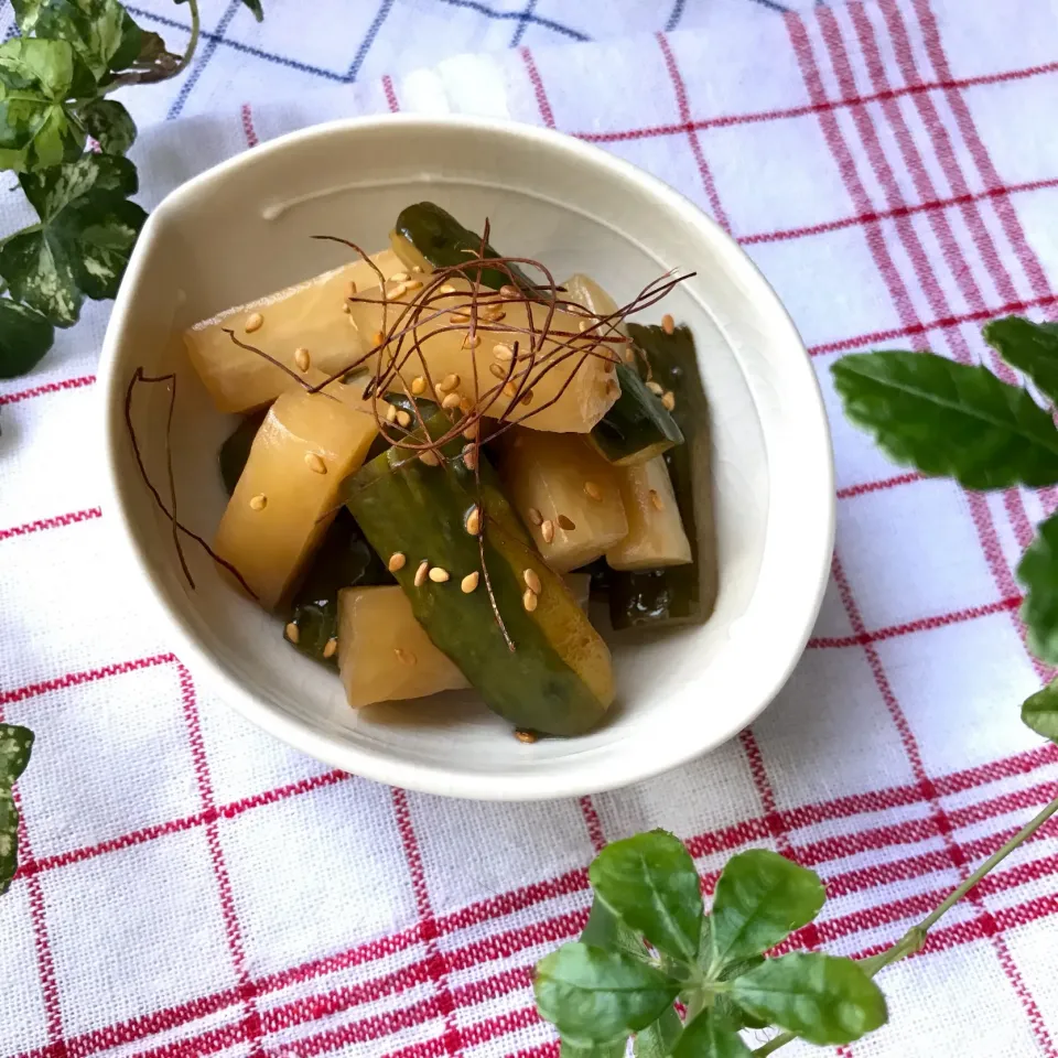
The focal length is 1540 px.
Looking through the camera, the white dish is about 0.29 metres away.
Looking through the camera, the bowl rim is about 0.25 metres away.
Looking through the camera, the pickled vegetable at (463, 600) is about 0.26 metres away.
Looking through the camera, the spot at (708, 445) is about 0.29 metres away.
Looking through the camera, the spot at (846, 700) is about 0.30 metres away.
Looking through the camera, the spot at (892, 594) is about 0.31 metres away.
